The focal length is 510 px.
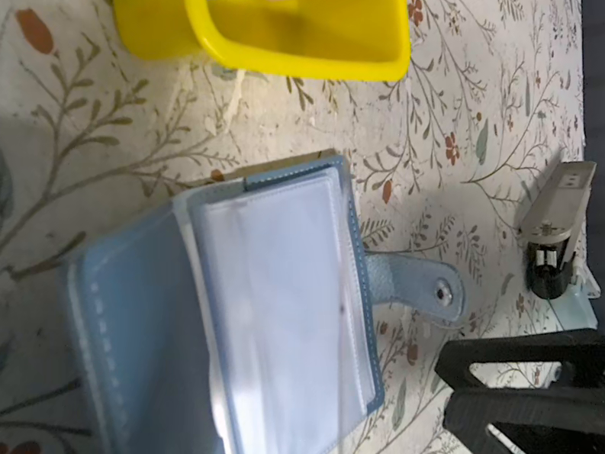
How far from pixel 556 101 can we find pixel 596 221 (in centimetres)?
21.4

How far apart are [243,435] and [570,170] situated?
424mm

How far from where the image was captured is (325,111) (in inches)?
8.18

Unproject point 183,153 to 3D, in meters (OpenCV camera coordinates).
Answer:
(-0.034, -0.020, 0.154)

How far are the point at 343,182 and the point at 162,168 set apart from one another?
80 millimetres

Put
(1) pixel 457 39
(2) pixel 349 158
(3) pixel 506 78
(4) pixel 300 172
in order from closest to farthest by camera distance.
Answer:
(4) pixel 300 172 < (2) pixel 349 158 < (1) pixel 457 39 < (3) pixel 506 78

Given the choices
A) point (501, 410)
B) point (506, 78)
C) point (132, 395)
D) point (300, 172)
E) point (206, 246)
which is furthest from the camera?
point (506, 78)

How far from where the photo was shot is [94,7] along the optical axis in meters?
0.14

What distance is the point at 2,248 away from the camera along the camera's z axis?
0.382ft

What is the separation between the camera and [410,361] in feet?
0.84

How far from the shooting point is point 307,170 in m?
0.19

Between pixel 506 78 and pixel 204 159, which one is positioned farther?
pixel 506 78

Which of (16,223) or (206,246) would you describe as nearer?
(16,223)

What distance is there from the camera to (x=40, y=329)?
122 millimetres

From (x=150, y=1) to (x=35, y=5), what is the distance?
0.085 ft

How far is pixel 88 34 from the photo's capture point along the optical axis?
13.3 cm

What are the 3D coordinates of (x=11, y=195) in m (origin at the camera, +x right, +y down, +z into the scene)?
(-0.064, -0.006, 0.118)

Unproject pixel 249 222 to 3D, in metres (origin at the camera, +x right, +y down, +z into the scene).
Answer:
(-0.016, -0.001, 0.159)

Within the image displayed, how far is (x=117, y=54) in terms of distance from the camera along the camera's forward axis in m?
0.14

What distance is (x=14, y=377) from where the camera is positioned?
0.384 feet

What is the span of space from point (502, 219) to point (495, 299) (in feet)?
0.18

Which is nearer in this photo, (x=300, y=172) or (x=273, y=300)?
(x=273, y=300)

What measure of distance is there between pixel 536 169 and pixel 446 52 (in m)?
0.19
